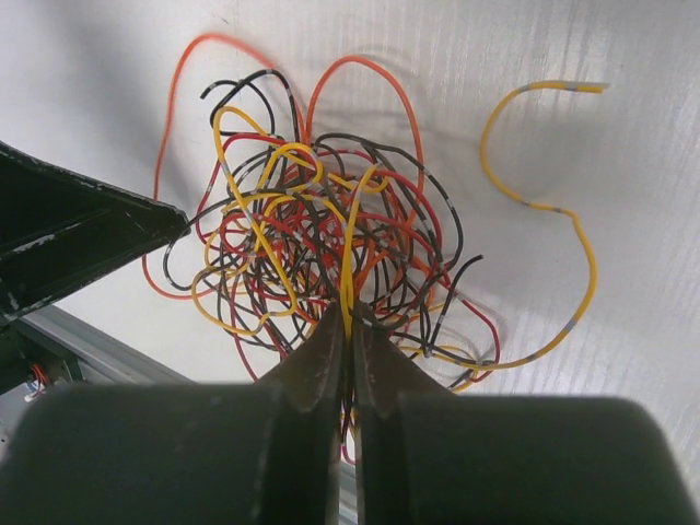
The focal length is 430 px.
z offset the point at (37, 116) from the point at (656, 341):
0.136 meters.
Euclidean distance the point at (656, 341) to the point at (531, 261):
0.046 meters.
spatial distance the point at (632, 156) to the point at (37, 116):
0.328 meters.
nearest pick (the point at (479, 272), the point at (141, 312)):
The point at (479, 272).
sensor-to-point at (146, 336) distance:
0.316 meters.
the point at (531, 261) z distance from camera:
0.147 meters.
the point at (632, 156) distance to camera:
0.121 meters.
